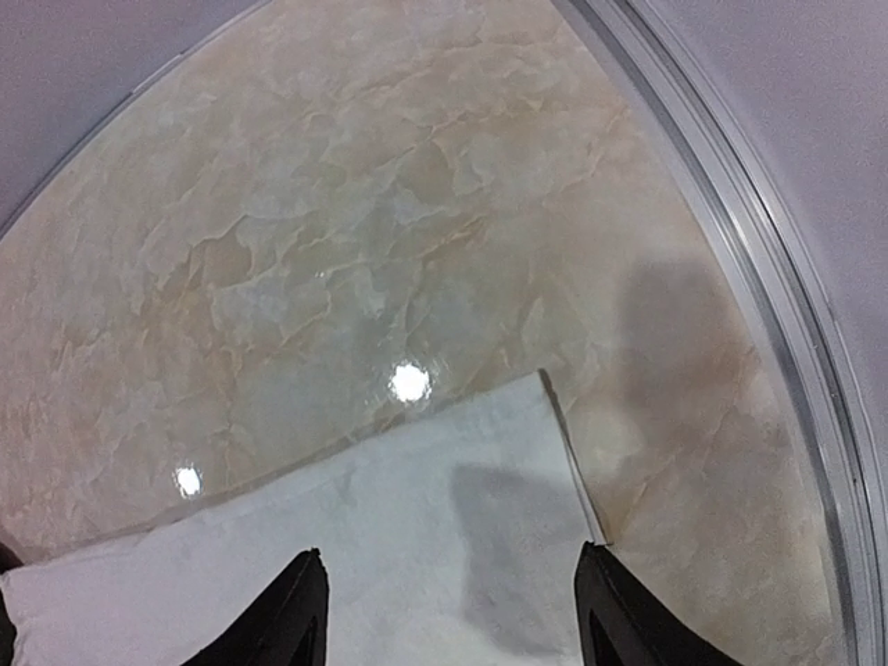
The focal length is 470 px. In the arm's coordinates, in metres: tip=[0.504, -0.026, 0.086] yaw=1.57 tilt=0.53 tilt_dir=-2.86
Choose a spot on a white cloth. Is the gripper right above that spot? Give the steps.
White cloth: pixel (448, 527)
Where the gripper would land: (484, 487)
Error right in the picture ≈ -0.014 m
Error up in the picture ≈ -0.017 m
Picture right, in the arm's axes = (cos(yaw), sin(yaw)) = (cos(1.57), sin(1.57)) = (0.001, 1.000)
Picture up, in the arm's axes = (-sin(yaw), cos(yaw)) = (-1.000, 0.001)
Move = error right × picture right + error up × picture up = -0.014 × (0.001, 1.000) + (-0.017) × (-1.000, 0.001) = (0.017, -0.014) m
Goal = tip + move = (0.504, -0.026) + (0.017, -0.014) = (0.521, -0.040) m
Distance to move = √(0.017² + (-0.014)²) = 0.022 m
Lined up (within 0.02 m)? 0.022 ≥ 0.02, so no
